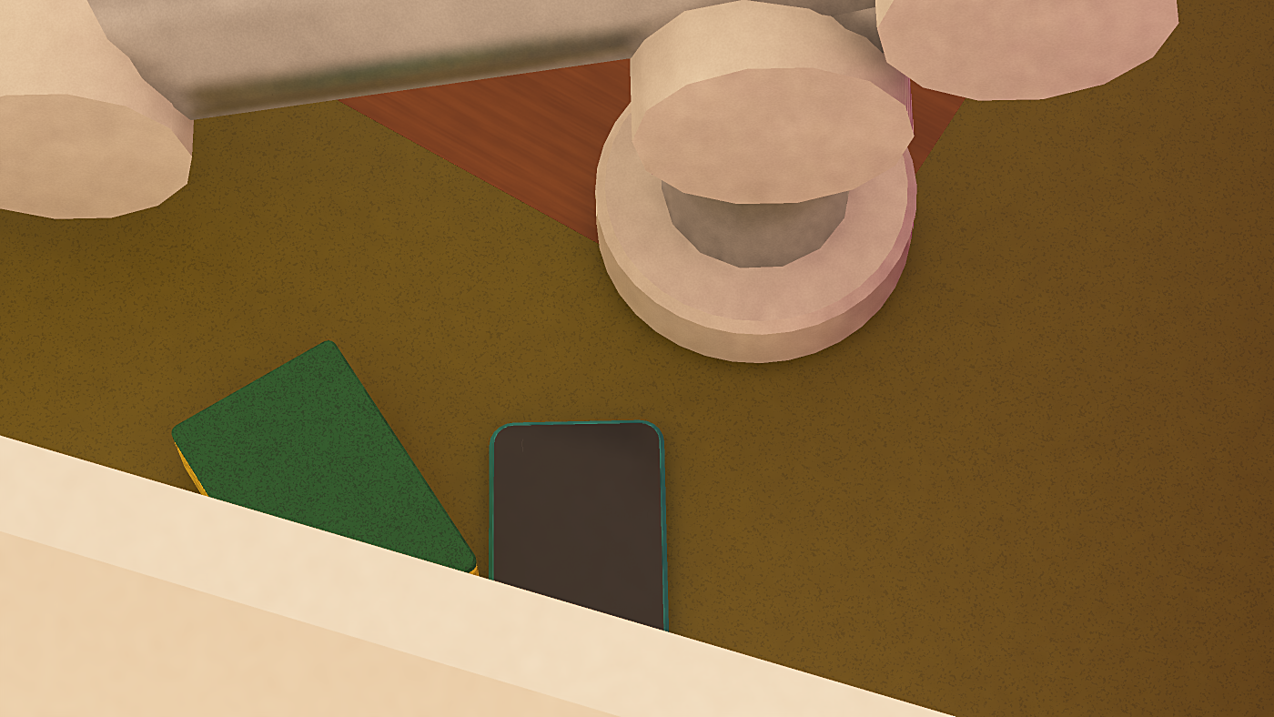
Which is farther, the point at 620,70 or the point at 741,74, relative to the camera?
the point at 620,70

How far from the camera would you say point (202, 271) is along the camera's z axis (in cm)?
116.8

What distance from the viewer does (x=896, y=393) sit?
1.14m

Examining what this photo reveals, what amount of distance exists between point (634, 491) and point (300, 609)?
0.54m

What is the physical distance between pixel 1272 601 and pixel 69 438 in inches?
18.95

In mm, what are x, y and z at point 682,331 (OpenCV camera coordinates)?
(18, -11, 1134)

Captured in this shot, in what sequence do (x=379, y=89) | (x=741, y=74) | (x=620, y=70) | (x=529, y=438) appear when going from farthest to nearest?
1. (x=620, y=70)
2. (x=529, y=438)
3. (x=379, y=89)
4. (x=741, y=74)

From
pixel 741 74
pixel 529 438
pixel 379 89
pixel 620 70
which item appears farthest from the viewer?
pixel 620 70

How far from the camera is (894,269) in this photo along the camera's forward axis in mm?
1135

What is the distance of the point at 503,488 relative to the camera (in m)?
1.12

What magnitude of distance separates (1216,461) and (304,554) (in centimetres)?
62.1

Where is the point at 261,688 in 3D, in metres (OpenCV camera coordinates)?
(-0.084, 0.074, 0.634)

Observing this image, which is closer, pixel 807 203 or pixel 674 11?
pixel 674 11

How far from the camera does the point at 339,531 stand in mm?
1083

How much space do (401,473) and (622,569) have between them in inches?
3.70

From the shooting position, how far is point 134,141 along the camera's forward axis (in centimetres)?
106.5

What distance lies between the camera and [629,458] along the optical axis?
112.3cm

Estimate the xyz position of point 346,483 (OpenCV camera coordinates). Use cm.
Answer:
(-11.2, 4.8, 109.1)

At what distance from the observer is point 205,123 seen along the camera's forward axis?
3.930 ft

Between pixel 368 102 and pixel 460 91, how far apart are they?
3.9 centimetres

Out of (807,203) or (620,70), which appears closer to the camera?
(807,203)

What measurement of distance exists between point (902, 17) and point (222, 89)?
0.27 meters

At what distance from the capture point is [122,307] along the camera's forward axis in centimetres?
116.2
